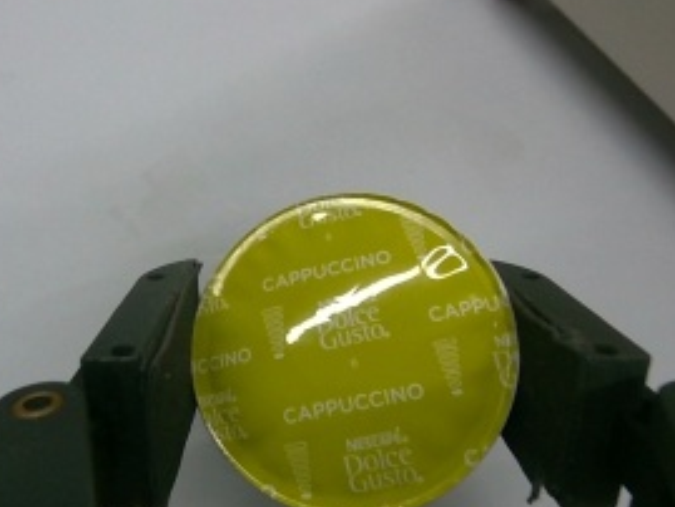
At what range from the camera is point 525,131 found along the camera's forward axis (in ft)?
0.581

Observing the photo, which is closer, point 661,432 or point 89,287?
point 661,432

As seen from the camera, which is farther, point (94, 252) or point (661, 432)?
point (94, 252)

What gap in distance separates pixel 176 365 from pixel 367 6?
0.163 m

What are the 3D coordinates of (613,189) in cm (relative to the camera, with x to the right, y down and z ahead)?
(8.2, -1.9, 16.9)

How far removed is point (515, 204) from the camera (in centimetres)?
16.3

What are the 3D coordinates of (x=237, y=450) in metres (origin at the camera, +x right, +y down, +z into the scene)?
(-0.016, 0.031, 0.083)

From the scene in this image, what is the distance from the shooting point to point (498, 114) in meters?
0.179

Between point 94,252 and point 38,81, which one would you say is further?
point 38,81

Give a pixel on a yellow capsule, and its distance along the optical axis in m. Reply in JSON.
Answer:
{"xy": [355, 352], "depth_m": 0.085}

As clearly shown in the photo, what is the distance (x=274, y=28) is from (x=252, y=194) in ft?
0.230

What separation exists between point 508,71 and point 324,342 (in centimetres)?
14.2

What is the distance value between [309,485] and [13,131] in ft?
0.461

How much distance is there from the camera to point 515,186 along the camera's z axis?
0.544 ft

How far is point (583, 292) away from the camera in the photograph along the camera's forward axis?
15.1cm

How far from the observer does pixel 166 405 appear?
0.250ft

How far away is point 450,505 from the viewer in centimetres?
12.1

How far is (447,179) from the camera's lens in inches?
6.49
